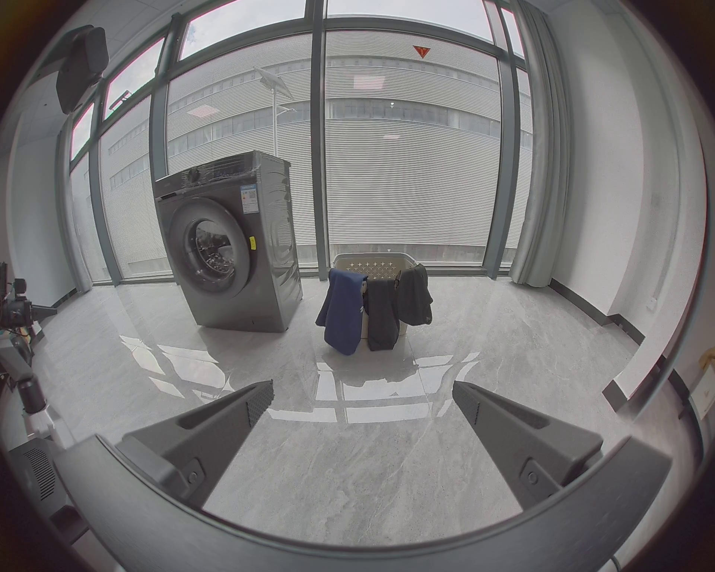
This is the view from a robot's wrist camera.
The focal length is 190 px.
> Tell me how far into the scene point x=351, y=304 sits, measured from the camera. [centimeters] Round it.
75
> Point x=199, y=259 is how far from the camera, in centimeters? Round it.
81
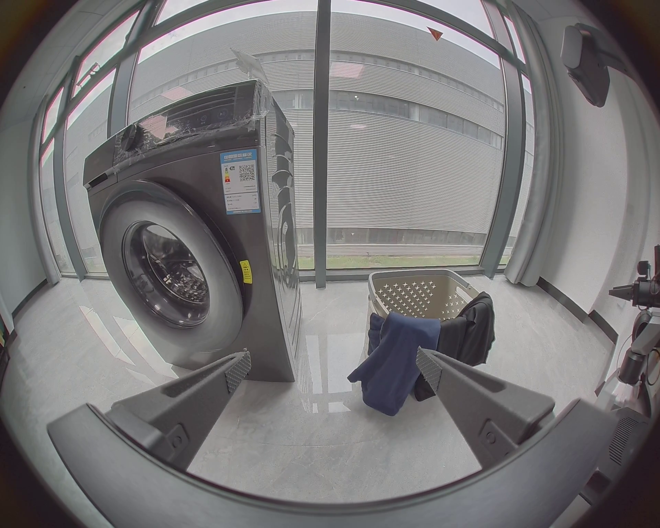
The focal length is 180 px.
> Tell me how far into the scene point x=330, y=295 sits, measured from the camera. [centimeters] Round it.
108
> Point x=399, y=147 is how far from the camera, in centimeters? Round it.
93
